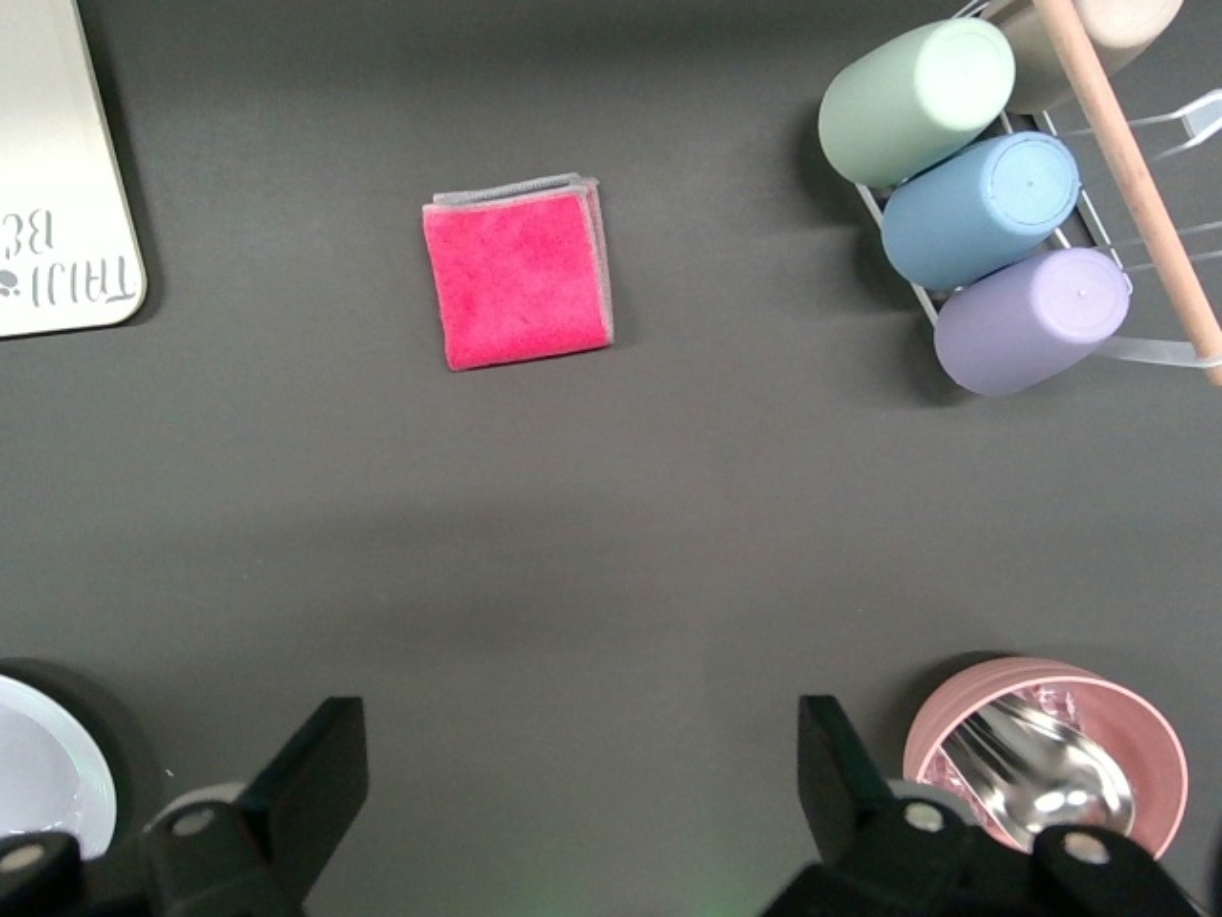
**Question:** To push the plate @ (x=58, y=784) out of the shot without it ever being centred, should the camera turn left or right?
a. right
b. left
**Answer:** a. right

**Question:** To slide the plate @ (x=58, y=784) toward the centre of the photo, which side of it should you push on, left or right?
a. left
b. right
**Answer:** a. left

